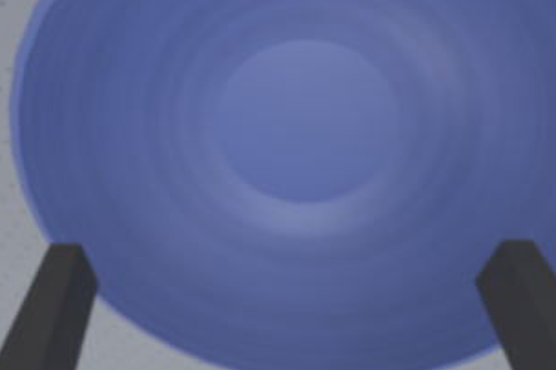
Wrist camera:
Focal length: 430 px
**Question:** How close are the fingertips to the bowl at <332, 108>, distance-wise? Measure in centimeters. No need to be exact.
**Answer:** 9

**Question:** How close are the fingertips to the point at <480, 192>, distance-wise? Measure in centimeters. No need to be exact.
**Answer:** 10

